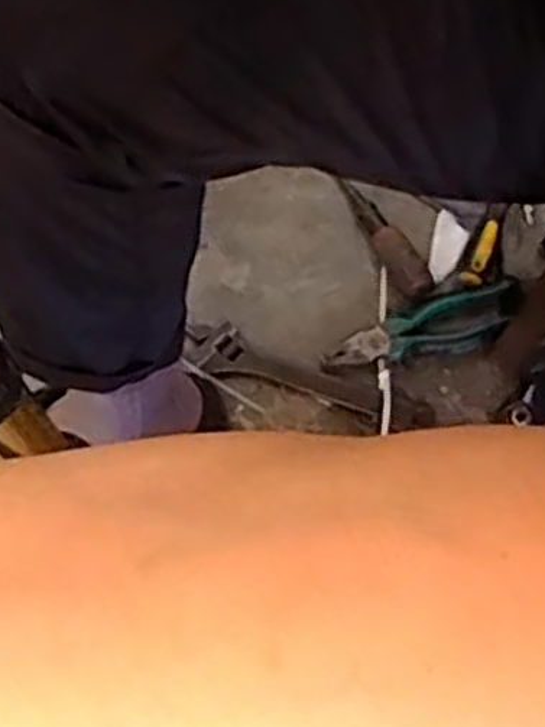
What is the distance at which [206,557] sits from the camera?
0.534ft

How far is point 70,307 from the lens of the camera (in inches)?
23.07

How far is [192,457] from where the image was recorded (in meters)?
0.191

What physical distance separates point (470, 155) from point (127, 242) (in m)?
0.182

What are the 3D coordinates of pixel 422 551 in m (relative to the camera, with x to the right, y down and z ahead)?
(0.027, 0.034, 0.175)

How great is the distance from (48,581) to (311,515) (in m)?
0.049

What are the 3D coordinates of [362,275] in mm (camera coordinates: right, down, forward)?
(85, -84, 913)

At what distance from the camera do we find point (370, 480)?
0.192 m

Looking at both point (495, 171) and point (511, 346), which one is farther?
point (511, 346)

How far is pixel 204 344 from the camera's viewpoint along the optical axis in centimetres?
87.3

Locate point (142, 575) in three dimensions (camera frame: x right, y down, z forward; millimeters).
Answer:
(-21, 34, 157)

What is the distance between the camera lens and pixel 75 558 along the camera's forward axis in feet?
0.514

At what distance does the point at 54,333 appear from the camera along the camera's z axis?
612 millimetres

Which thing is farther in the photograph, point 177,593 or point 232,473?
point 232,473

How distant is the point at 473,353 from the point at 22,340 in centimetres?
42.0

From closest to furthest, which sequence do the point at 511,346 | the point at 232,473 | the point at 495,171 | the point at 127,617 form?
the point at 127,617 → the point at 232,473 → the point at 495,171 → the point at 511,346

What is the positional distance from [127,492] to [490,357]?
0.713 metres

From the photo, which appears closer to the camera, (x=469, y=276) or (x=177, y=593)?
(x=177, y=593)

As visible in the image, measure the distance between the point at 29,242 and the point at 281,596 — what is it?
1.375ft

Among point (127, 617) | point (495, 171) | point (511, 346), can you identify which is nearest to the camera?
point (127, 617)

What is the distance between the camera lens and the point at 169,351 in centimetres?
64.6

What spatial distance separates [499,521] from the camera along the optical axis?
0.192 m

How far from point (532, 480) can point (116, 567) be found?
0.095 metres
